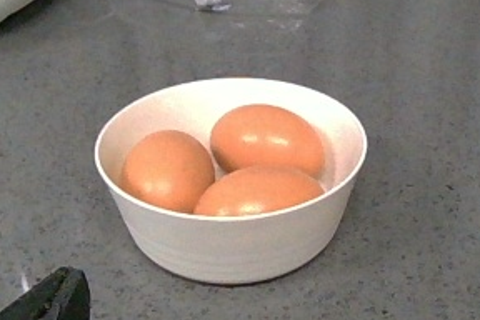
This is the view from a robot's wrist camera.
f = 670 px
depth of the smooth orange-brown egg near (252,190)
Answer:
approximately 26.6 centimetres
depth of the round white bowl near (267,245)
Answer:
approximately 25.9 centimetres
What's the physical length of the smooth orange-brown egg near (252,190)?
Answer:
approximately 4.8 centimetres
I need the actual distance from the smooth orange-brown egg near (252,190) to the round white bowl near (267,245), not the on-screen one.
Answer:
approximately 2.3 centimetres
